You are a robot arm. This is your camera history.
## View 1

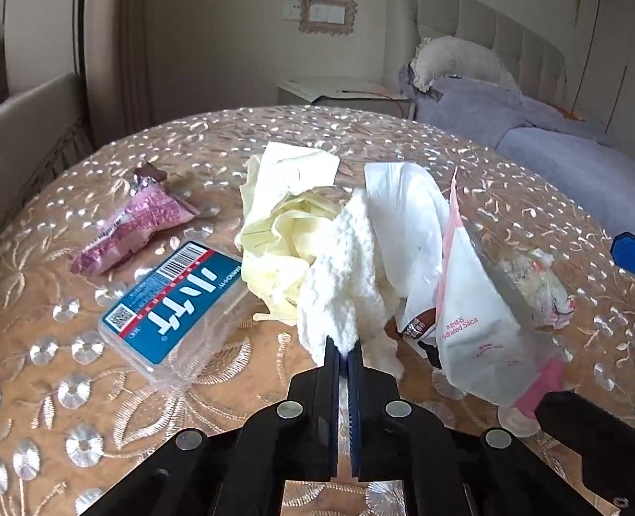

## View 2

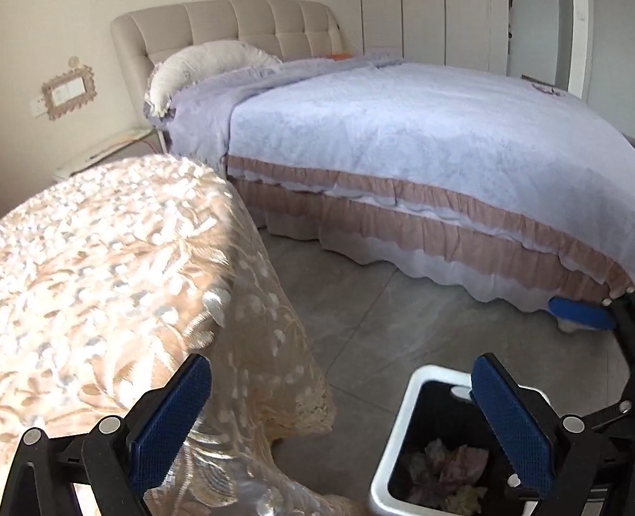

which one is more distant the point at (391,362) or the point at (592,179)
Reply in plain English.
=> That's the point at (391,362).
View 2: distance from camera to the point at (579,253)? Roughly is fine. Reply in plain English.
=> 55 centimeters or so.
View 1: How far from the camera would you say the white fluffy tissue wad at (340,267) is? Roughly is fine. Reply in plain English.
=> Roughly 12 centimeters from the viewpoint.
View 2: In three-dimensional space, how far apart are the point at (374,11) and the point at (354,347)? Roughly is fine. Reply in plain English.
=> 337 centimeters
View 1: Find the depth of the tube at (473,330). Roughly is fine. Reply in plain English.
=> It's roughly 11 centimeters from the lens.
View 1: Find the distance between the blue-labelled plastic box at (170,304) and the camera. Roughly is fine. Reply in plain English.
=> About 15 centimeters.
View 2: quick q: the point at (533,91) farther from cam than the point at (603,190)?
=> Yes
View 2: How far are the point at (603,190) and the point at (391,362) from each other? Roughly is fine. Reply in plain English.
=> They're about 63 centimeters apart.
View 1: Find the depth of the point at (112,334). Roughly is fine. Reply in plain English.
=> Approximately 13 centimeters.
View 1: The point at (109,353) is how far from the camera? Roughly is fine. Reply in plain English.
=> 15 centimeters.
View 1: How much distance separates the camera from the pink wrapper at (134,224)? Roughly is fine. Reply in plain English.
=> It's 20 centimeters away.
